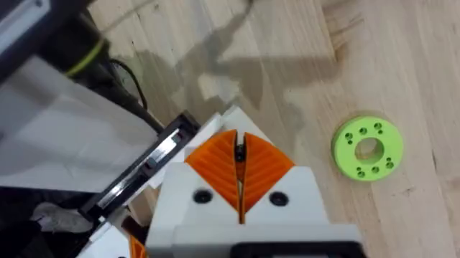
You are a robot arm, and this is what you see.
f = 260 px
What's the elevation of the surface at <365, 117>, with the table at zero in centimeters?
1.5 cm
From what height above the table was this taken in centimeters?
36.2 cm
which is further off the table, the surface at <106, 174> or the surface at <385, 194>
The surface at <106, 174>
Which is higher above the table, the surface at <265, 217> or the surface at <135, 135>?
The surface at <265, 217>
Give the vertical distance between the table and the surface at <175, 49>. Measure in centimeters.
0.0 cm
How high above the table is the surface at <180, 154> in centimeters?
18.6 cm
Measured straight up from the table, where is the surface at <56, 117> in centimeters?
24.7 cm
